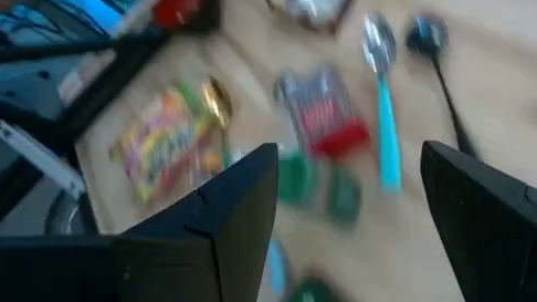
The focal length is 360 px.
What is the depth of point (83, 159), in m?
0.578
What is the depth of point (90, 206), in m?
0.516
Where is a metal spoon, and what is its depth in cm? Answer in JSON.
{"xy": [377, 41], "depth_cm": 40.5}
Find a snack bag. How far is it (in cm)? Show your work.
Position in the image: (159, 146)
Opposite edges: (129, 176), (202, 103)
Size in pixels = sqrt((202 - 129)**2 + (176 - 103)**2) = 103 px
Physical size ~ 12.4 cm
Distance from the camera = focal length * physical size / size in pixels = 360 * 12.4 / 103 = 43.3 cm
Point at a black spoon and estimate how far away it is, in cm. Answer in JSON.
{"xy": [427, 34], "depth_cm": 38.3}
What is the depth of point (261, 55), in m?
0.502
